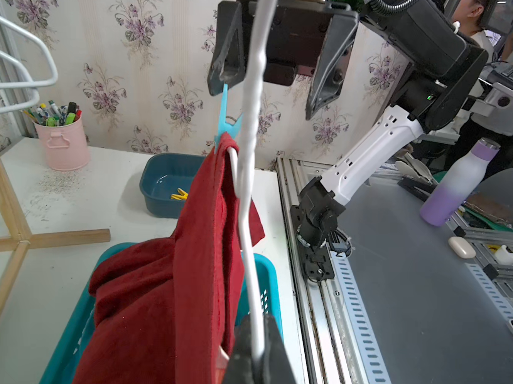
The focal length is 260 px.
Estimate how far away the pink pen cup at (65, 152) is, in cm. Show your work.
Actual size ~ 10.7 cm
Edges: (59, 126), (69, 170)
Apparent size = sqrt((69 - 59)**2 + (170 - 126)**2) = 45 px
Depth = focal length * actual size / apparent size = 260 * 10.7 / 45 = 61.8 cm
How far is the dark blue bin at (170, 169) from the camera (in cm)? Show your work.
Actual size ~ 16.7 cm
Edges: (152, 214), (179, 153)
Apparent size = sqrt((179 - 152)**2 + (214 - 153)**2) = 67 px
Depth = focal length * actual size / apparent size = 260 * 16.7 / 67 = 64.8 cm
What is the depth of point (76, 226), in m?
0.528
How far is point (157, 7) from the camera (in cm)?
61.4
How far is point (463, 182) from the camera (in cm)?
66.9
